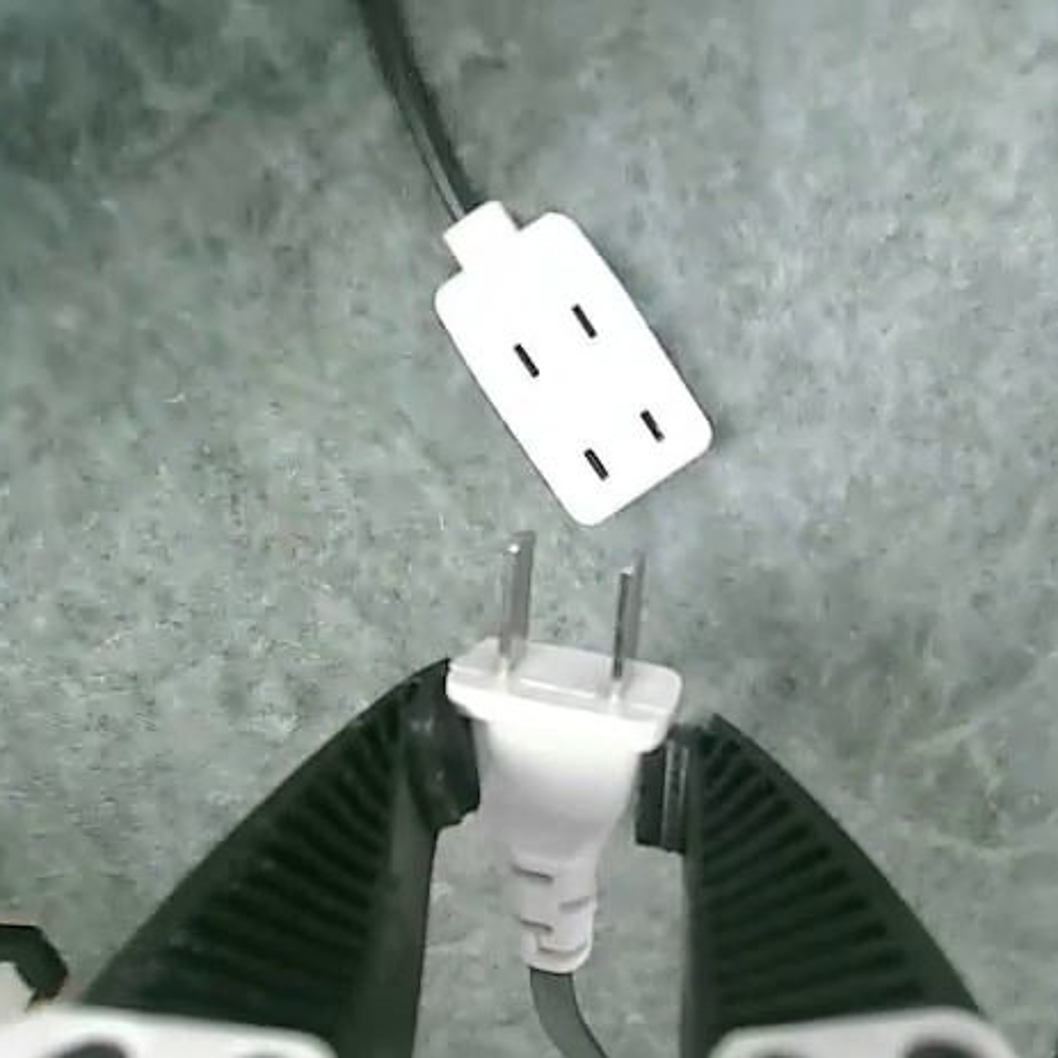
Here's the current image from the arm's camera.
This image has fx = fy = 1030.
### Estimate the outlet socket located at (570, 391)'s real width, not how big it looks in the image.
Roughly 3.0 cm.

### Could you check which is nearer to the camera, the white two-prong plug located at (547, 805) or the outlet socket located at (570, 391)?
Should be the white two-prong plug.

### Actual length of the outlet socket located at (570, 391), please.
Roughly 5.5 cm at its longest.

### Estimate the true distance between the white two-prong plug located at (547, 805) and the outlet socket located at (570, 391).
Approximately 7.9 cm.

